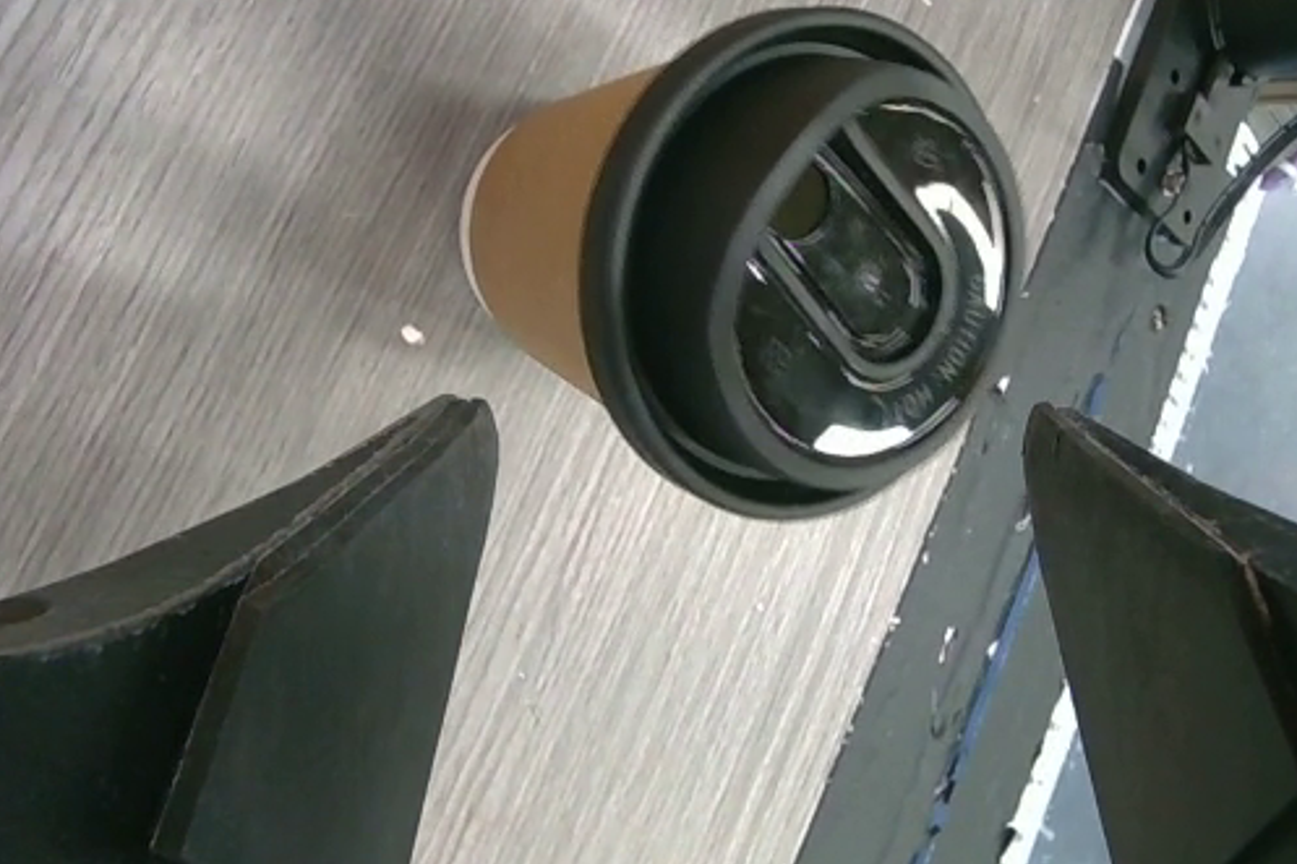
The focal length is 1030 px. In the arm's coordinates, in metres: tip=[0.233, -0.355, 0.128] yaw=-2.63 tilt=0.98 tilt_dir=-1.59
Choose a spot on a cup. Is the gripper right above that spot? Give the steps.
Cup: pixel (752, 238)
Where the gripper would land: (740, 416)
Gap right in the image ≈ -0.002 m
Gap up in the image ≈ 0.027 m
Image right, in the arm's axes = (cos(yaw), sin(yaw)) = (cos(-2.63), sin(-2.63)) = (-0.872, -0.490)
Image up, in the arm's axes = (-sin(yaw), cos(yaw)) = (0.490, -0.872)
Move = gap right × image right + gap up × image up = -0.002 × (-0.872, -0.490) + 0.027 × (0.490, -0.872) = (0.015, -0.023) m
New position = tip + move = (0.233, -0.355) + (0.015, -0.023) = (0.248, -0.378) m
Length of the move = √(0.015² + (-0.023)²) = 0.027 m
Lined up (within 0.02 m)? 0.027 ≥ 0.02, so no
